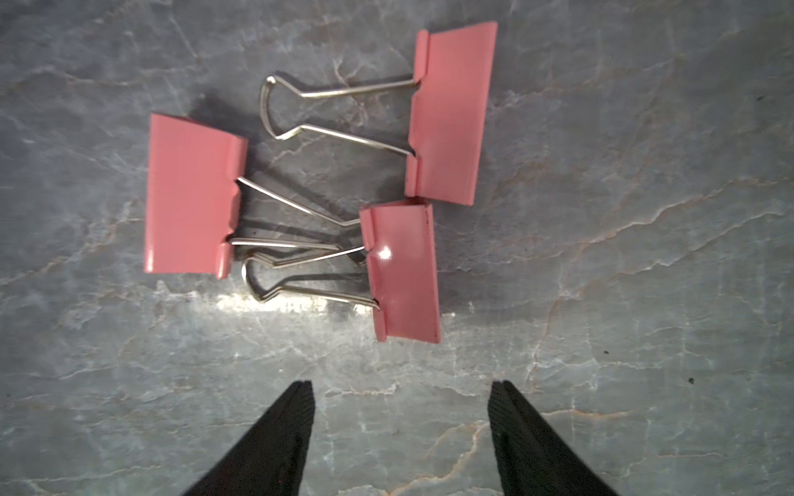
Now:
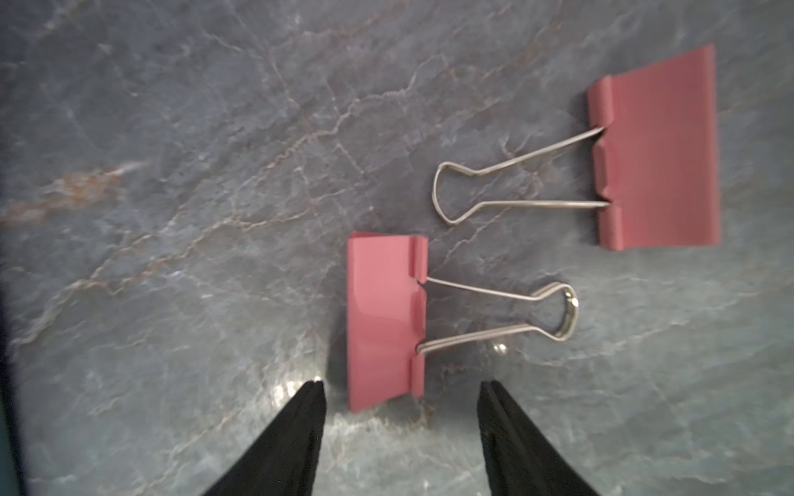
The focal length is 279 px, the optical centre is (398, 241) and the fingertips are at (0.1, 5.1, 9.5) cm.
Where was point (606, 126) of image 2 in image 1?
[418, 79]
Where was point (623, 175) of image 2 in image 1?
[423, 130]
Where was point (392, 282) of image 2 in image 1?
[202, 173]
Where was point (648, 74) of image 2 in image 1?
[452, 39]
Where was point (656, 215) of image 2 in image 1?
[439, 169]
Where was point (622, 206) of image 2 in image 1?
[418, 158]
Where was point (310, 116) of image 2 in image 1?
out of view
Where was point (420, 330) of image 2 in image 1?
[232, 224]
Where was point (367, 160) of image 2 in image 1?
[201, 44]
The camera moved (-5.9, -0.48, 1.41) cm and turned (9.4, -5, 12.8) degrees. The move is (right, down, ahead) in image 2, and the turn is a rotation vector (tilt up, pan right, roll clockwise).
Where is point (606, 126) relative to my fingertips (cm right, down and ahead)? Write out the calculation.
Same point in image 1: (418, 79)
Lens distortion: small
Corrected for the turn = (418, 79) rotated by (-9.4, 5, -12.8) degrees = (411, 132)
Disparity in x = 411 - 606 = -195 px
Pixels from centre = 411 - 398 = 13 px
Depth = (focal length * move right - pixels from centre * move ahead) / disparity = (279 * (-5.9) - 13 * 1.41) / (-195) = (-1646.1 - 18.33) / (-195) = -1664.43 / (-195) = 8.5 cm
Right of the camera ~ 6.4 cm
Down from the camera ~ -3.3 cm
From the fingertips = (right, down, depth) - fingertips = (6.4, -3.3, 8.5) - (0.1, 5.1, 9.5) = (6.3, -8.4, -1.0) cm
Would the fingertips close on that exact spot? no
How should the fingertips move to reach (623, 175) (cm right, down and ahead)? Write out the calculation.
Same point in image 1: (423, 130)
Lens distortion: small
Corrected for the turn = (423, 130) rotated by (-9.4, 5, -12.8) degrees = (426, 174)
Disparity in x = 426 - 623 = -197 px
Pixels from centre = 426 - 398 = 28 px
Depth = (focal length * move right - pixels from centre * move ahead) / disparity = (279 * (-5.9) - 28 * 1.41) / (-197) = (-1646.1 - 39.48) / (-197) = -1685.58 / (-197) = 8.6 cm
Right of the camera = (x - centre x) * depth / focal length = (623 - 398) * 8.6 / 279 = 6.9 cm
Down from the camera = (y - centre y) * depth / focal length = (175 - 241) * 8.6 / 279 = -2.0 cm
From the fingertips = (right, down, depth) - fingertips = (6.9, -2.0, 8.6) - (0.1, 5.1, 9.5) = (6.8, -7.1, -0.9) cm
Would the fingertips close on that exact spot? no
